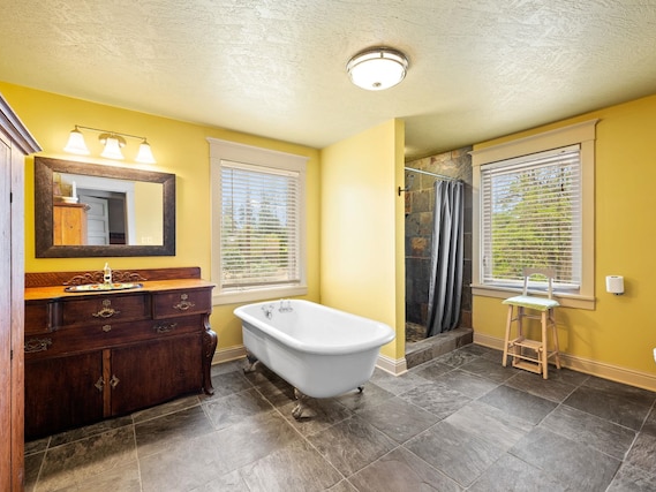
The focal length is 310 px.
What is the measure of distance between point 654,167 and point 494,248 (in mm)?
1479

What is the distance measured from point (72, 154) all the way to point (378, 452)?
10.5ft

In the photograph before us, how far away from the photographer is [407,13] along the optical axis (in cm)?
160

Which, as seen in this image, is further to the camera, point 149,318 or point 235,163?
point 235,163

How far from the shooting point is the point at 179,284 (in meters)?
2.69

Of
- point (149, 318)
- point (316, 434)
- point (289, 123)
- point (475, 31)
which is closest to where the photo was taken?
point (475, 31)

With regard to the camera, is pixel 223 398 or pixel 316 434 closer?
pixel 316 434

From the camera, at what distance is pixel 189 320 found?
8.41ft

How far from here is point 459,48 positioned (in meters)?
1.86

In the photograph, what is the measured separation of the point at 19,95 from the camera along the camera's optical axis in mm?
2422

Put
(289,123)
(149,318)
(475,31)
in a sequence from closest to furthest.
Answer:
(475,31) → (149,318) → (289,123)

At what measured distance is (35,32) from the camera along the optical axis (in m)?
1.82

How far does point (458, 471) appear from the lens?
166 cm

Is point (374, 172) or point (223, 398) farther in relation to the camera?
point (374, 172)

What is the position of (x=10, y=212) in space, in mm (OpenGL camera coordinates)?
(-1306, 138, -1339)

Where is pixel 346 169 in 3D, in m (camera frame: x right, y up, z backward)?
(0.22, 0.87, -3.50)

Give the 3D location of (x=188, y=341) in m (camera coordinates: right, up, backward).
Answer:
(-1.12, -0.77, -2.55)

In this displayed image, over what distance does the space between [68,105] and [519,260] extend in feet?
14.5

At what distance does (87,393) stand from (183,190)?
70.8 inches

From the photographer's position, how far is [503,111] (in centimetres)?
270

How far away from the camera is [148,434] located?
2.07m

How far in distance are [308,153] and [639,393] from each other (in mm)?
3897

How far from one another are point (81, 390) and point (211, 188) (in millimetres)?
1936
